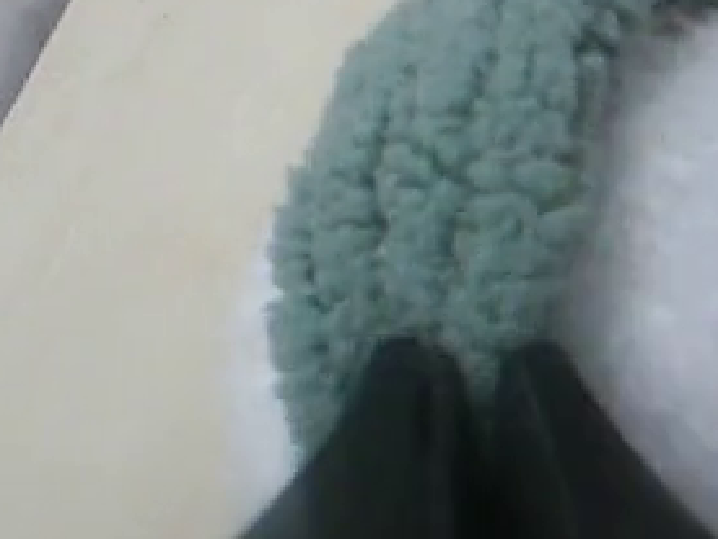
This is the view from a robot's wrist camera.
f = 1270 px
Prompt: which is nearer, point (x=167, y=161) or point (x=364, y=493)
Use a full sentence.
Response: Looking at point (x=167, y=161) and point (x=364, y=493), what sits nearer the lens is point (x=364, y=493).

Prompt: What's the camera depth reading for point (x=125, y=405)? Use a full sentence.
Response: Looking through the camera, point (x=125, y=405) is about 0.406 meters away.

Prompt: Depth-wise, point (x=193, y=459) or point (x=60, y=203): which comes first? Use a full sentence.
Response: The nearer to the camera, of point (x=193, y=459) and point (x=60, y=203), is point (x=193, y=459).

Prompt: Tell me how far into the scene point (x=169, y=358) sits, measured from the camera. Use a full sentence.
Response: The range from the camera to point (x=169, y=358) is 0.404 meters.

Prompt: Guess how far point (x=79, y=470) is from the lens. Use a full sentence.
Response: The camera is separated from point (x=79, y=470) by 0.404 meters.

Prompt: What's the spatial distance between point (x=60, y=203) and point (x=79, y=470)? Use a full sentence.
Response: distance from point (x=60, y=203) to point (x=79, y=470) is roughly 0.100 meters

